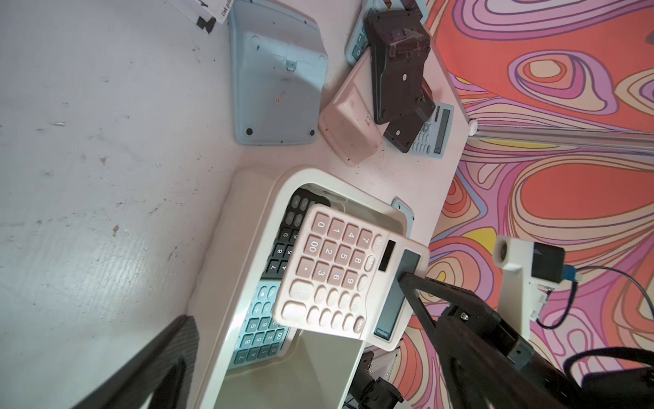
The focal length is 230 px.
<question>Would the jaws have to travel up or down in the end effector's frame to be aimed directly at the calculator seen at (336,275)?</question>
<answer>down</answer>
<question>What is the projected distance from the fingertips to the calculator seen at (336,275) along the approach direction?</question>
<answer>around 0.115m</answer>
